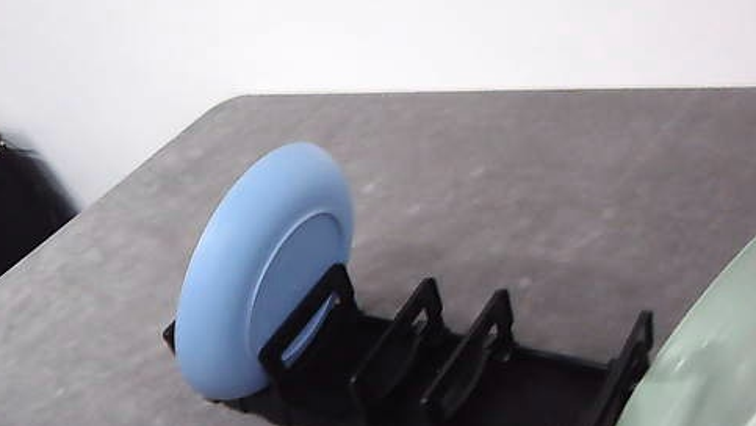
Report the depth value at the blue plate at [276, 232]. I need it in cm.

45.0cm.

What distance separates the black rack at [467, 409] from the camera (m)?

0.479m.

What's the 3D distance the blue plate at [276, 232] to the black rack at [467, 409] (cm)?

17.6cm.

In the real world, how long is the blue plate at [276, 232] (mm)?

181mm.

